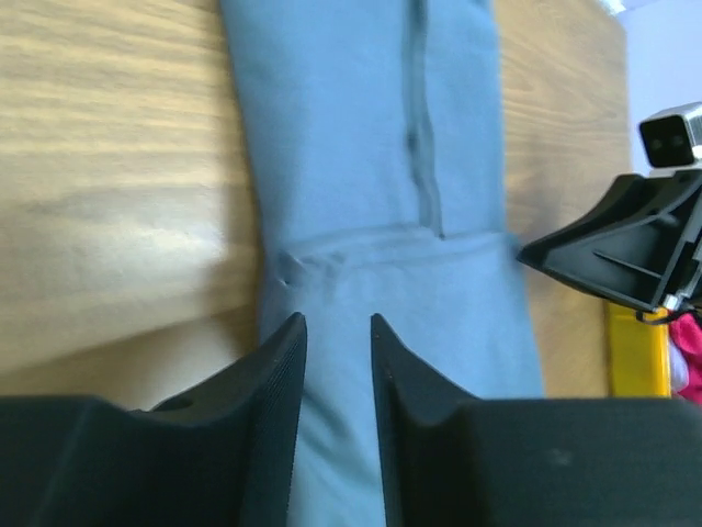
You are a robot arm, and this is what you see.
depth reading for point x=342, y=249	209 mm.
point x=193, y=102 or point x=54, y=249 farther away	Point x=193, y=102.
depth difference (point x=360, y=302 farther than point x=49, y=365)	83 mm.
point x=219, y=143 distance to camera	174 mm.
